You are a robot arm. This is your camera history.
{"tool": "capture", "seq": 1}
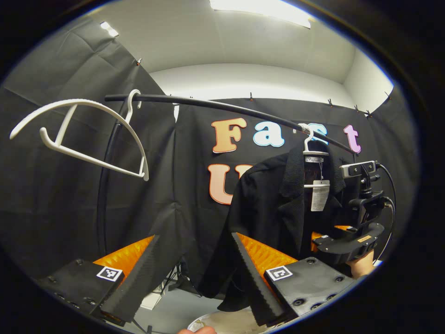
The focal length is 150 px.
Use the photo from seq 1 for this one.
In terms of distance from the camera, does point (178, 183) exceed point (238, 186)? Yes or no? Yes
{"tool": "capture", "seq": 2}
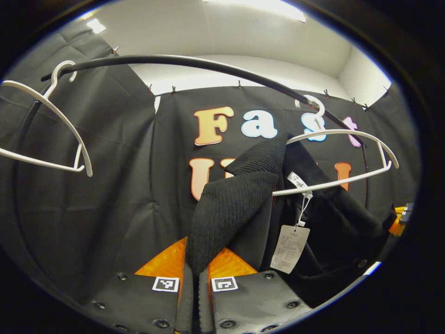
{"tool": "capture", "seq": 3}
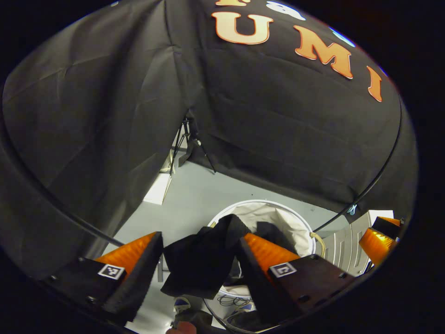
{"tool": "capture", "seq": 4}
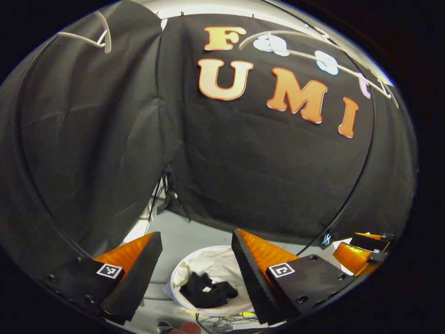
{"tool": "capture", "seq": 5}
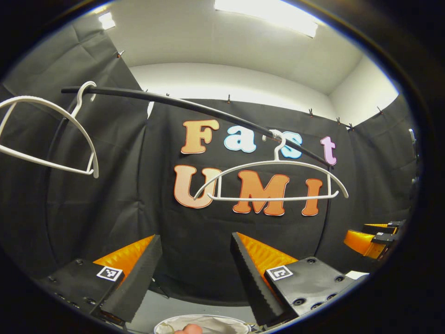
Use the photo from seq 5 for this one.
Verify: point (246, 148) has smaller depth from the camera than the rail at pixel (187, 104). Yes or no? No
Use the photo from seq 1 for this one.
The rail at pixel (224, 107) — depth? Around 323 mm
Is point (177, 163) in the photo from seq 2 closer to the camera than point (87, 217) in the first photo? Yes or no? No
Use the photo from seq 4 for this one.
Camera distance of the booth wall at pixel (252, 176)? Around 959 mm
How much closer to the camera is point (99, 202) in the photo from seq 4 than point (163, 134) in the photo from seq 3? 244 mm
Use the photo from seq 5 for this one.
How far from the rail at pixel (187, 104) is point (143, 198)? Around 952 mm
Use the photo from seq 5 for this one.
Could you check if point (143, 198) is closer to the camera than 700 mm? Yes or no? No
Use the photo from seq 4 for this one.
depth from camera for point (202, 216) Around 1275 mm
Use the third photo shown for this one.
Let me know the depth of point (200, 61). Around 638 mm
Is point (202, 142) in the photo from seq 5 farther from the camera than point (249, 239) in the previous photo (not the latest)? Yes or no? Yes
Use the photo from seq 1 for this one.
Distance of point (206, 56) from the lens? Around 1816 mm
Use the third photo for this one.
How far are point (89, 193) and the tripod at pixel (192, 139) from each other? Around 768 mm
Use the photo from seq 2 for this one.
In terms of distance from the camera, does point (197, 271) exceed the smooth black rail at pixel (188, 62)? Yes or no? No
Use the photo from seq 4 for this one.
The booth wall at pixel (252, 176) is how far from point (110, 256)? Around 932 mm
